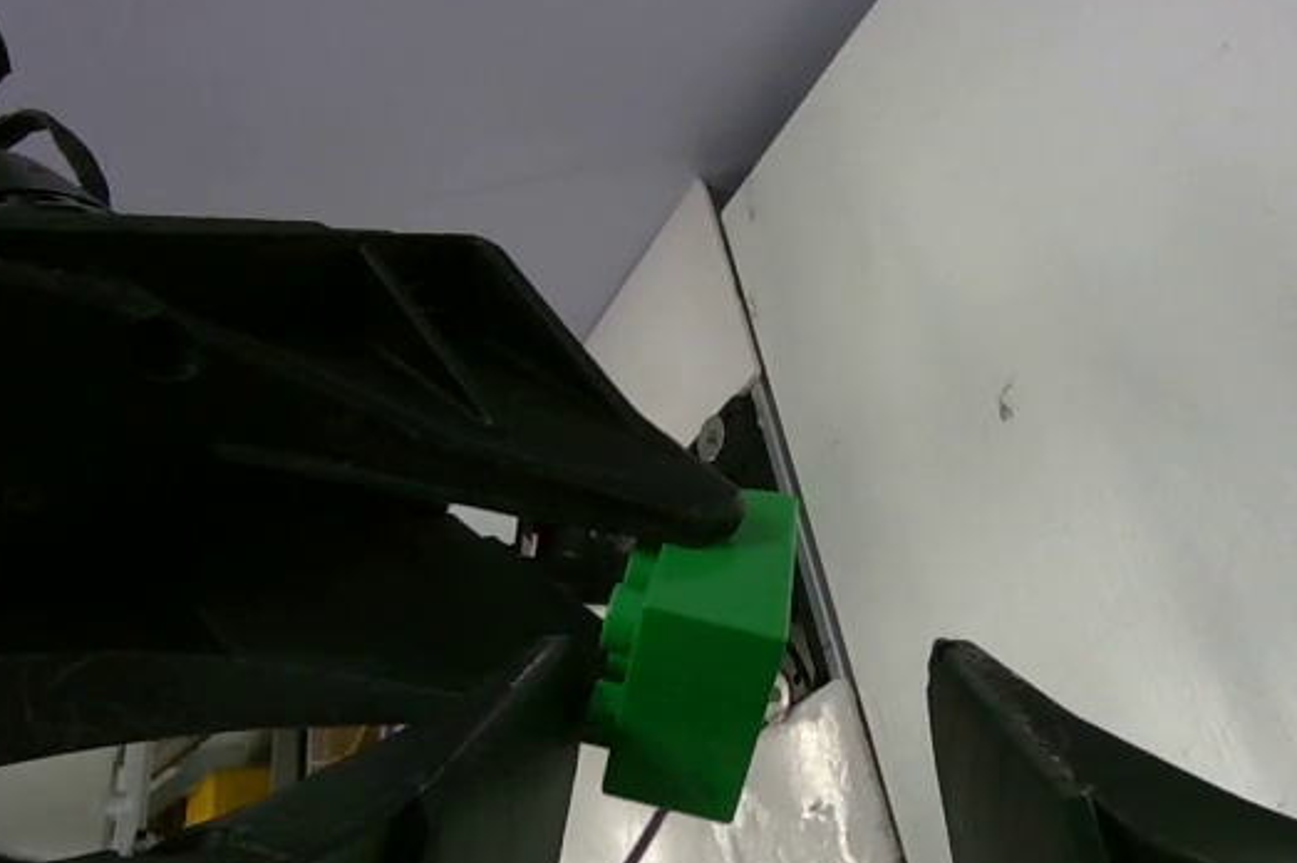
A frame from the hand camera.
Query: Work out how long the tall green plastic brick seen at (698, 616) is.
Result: 1.4in.
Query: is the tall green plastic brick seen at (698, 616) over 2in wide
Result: No.
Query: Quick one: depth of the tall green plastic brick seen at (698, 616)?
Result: 4.9in.
